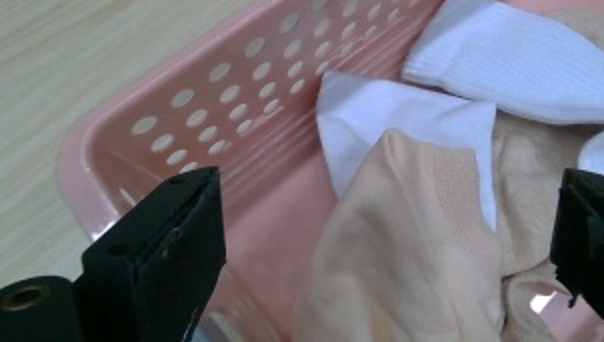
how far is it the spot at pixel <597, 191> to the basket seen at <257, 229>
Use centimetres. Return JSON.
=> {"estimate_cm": 15.1}
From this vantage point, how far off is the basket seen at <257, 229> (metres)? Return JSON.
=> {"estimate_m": 0.205}
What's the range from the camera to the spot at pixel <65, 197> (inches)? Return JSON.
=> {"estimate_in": 5.1}
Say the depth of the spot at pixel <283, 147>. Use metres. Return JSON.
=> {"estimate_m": 0.214}
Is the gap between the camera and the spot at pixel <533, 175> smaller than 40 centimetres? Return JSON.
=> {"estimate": true}
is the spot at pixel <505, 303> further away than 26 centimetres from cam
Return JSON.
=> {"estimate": false}
